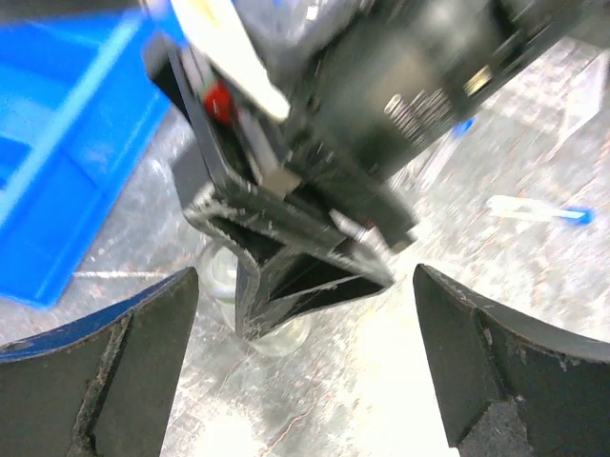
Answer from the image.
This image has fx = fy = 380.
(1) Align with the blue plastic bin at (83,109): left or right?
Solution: left
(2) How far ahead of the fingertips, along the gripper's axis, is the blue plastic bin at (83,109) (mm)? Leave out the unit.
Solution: 103
